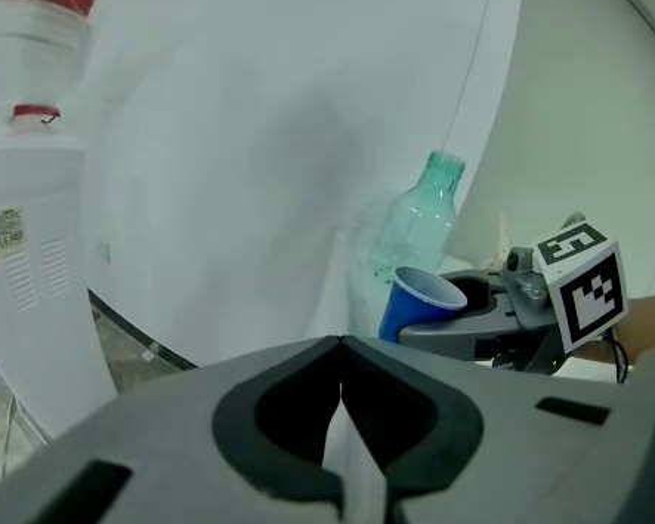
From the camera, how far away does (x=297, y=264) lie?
56.4 cm

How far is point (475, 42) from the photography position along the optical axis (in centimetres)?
30.3

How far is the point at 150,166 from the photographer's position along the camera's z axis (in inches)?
20.90

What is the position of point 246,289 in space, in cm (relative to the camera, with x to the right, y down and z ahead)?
(-22.8, 8.0, 61.7)

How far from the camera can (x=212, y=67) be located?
0.409 m

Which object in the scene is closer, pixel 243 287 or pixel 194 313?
pixel 243 287

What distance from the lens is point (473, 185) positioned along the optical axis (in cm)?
55.9

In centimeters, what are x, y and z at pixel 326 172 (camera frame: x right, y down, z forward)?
(-0.4, -20.1, 47.3)

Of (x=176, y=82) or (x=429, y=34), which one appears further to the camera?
(x=176, y=82)

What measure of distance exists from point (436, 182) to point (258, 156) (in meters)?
0.400

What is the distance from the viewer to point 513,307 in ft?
0.475

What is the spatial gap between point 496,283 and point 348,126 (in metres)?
0.419

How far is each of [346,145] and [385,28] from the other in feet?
0.988

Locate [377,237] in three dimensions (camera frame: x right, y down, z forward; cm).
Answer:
(9.0, -4.3, 39.2)

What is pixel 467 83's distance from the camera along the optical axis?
1.144 feet

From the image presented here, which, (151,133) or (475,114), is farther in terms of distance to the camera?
(151,133)

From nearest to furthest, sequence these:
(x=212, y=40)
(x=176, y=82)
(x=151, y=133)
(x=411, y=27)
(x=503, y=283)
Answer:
1. (x=503, y=283)
2. (x=411, y=27)
3. (x=212, y=40)
4. (x=176, y=82)
5. (x=151, y=133)

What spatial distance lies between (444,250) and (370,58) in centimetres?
44.4

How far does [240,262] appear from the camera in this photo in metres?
0.588

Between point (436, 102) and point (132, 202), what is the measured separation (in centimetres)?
92.2

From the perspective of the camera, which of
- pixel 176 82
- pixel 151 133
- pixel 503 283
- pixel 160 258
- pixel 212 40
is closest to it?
pixel 503 283

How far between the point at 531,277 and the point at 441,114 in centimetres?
42.0

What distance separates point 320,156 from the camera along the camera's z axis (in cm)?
46.2
